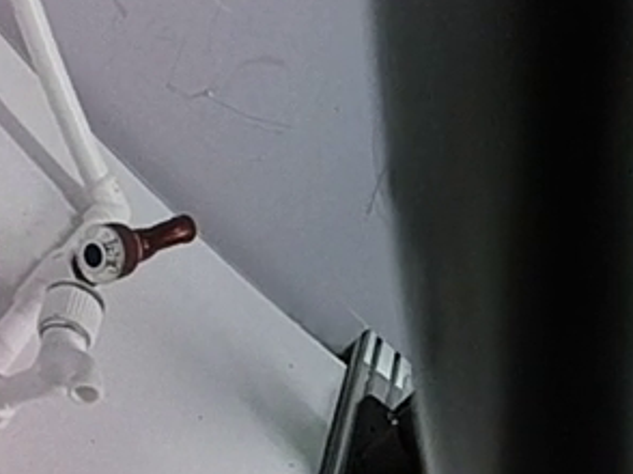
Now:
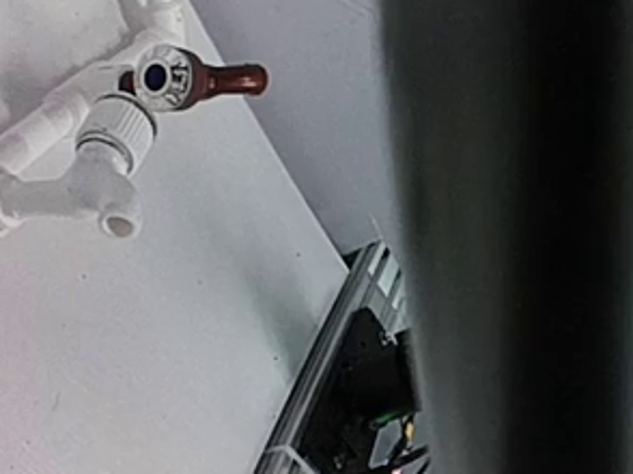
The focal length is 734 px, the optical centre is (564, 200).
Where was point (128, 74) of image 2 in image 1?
[75, 257]
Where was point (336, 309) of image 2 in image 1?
[341, 404]
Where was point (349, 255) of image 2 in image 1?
[345, 351]
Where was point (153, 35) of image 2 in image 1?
[96, 211]
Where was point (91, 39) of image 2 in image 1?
[44, 232]
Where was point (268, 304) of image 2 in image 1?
[271, 419]
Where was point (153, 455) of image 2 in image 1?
out of view
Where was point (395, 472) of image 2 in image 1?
out of view
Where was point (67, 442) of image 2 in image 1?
out of view
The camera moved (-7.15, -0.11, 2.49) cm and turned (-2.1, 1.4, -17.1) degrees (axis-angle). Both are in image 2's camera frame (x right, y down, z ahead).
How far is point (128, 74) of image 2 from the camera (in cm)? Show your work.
In image 1: (75, 257)
Lens distortion: too large to triangulate
Depth ≈ 40.2 cm
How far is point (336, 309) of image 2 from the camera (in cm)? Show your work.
In image 1: (341, 404)
Lens distortion: too large to triangulate
Depth ≈ 68.5 cm
